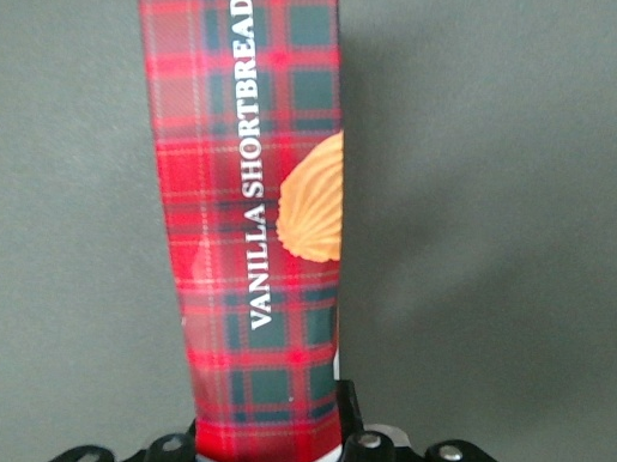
How much distance separates the camera from the box located at (248, 195)?
A: 2 inches
B: 3 inches
C: 1 inch
D: 4 inches
Answer: D
Measure how far the box located at (248, 195) and the surface at (344, 86) are from each other.
A: 7 inches
B: 3 inches
C: 11 inches
D: 5 inches
Answer: D
From the camera's viewpoint, is the surface at (343, 443) closer in than the surface at (611, 357)?
A: Yes
B: No
Answer: A
